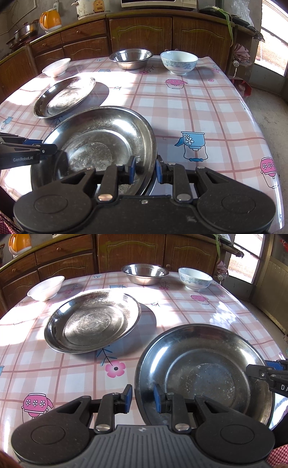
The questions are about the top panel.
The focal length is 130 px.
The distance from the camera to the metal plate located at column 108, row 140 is 20.2cm.
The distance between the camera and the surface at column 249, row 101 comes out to 106.3cm.
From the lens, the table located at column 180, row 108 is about 30.2cm away.
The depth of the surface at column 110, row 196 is 5.5cm.
